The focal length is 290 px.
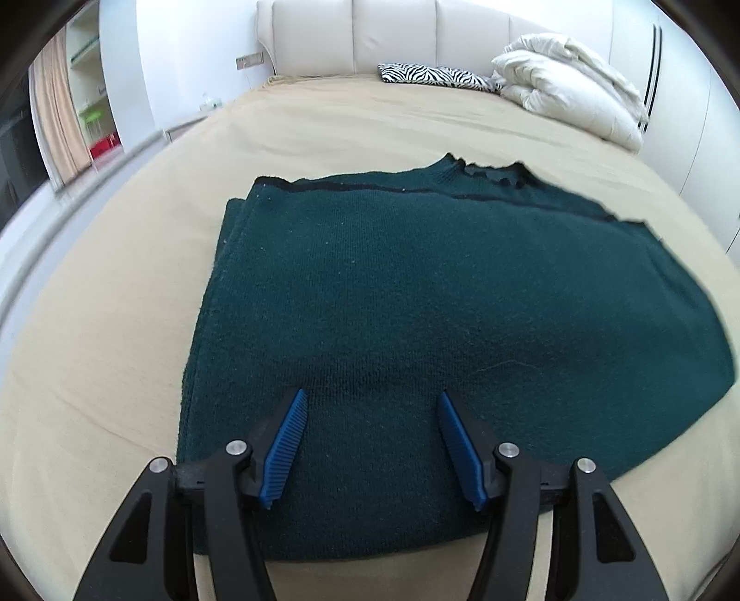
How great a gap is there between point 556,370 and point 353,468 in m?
0.115

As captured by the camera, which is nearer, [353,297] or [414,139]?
[353,297]

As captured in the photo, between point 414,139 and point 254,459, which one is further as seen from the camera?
point 414,139

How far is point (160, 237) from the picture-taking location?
0.217 m

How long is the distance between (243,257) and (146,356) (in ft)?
0.304

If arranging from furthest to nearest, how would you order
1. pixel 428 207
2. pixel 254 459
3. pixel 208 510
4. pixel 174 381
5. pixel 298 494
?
pixel 428 207
pixel 174 381
pixel 298 494
pixel 254 459
pixel 208 510

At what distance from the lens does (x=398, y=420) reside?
11.3 centimetres

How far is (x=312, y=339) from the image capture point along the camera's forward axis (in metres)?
0.129

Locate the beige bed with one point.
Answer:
[115,347]

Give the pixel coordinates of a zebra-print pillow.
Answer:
(434,76)

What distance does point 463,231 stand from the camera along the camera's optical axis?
0.575 ft

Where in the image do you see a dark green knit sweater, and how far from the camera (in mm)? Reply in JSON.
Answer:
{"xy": [416, 323], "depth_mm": 137}

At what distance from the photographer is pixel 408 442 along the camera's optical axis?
0.352ft

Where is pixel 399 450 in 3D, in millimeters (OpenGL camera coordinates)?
(12, -53, -106)

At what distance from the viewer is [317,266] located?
0.511ft

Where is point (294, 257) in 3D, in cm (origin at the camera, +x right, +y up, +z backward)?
(-4.4, 3.5, -15.8)

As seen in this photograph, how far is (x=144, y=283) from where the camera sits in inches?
7.06

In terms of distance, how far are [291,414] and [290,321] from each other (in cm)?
5.4

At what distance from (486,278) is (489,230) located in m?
0.046

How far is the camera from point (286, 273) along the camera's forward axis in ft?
0.496

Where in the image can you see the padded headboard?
[393, 33]

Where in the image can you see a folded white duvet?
[574, 78]
